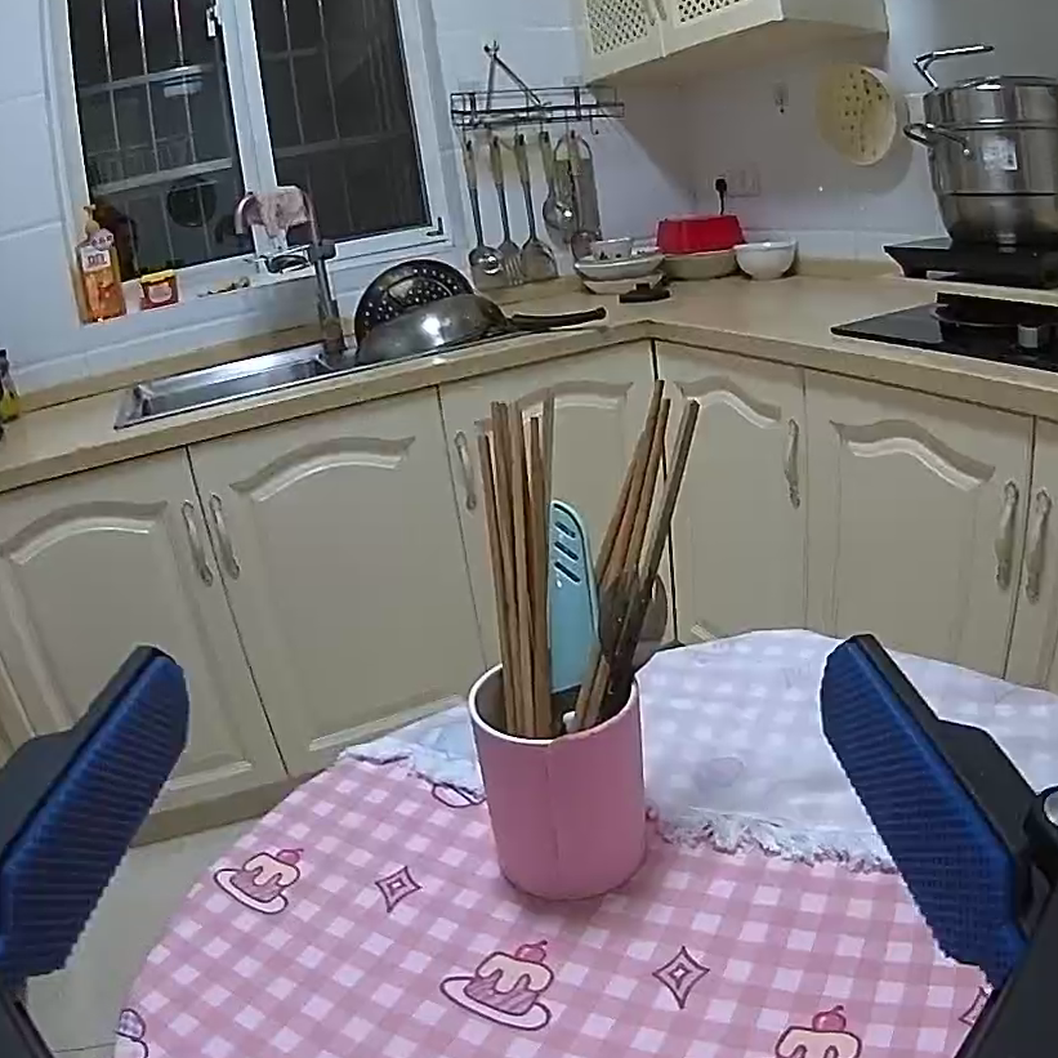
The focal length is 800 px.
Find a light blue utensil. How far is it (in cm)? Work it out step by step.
Location: (568, 590)
Endpoints: (567, 503), (576, 691)
Size in the image = sqrt((576 - 567)^2 + (691 - 503)^2) = 188 px
Real size: about 9.6 cm
Distance = focal length * real size / size in the image = 800 * 9.6 / 188 = 40.9 cm
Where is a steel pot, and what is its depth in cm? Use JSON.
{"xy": [1003, 165], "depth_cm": 91.4}
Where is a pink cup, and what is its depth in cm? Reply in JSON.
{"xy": [562, 806], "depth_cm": 33.4}
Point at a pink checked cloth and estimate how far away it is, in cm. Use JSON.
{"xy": [565, 1048], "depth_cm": 26.4}
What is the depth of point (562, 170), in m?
1.960
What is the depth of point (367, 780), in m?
0.468
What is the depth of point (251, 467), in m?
1.236
